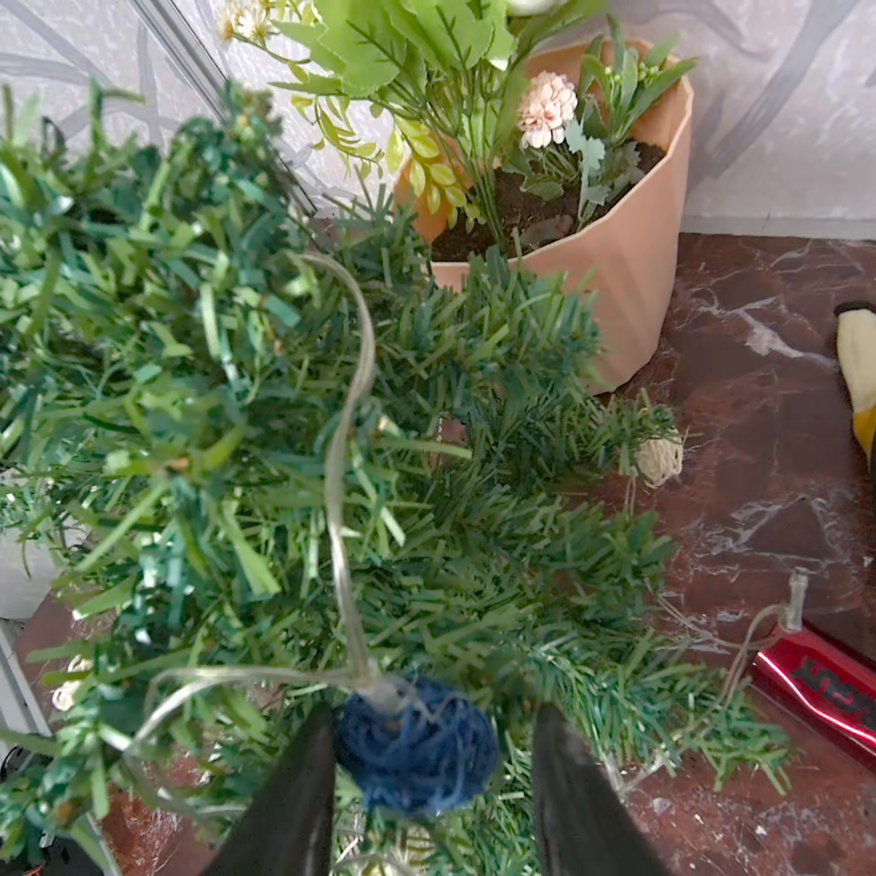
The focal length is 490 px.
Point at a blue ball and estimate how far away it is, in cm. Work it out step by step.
Pixel: (418, 758)
Opposite edges: (347, 769), (491, 724)
Span in pixels = √((491 − 347)² + (769 − 724)²) = 151 px
Actual span ≈ 2.8 cm
Distance = focal length × actual span / span in pixels = 490 × 2.8 / 151 = 9.1 cm
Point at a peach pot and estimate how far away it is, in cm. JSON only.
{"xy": [623, 247], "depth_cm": 28.5}
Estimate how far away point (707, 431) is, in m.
0.374
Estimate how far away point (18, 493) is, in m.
0.166
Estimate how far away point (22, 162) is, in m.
0.092
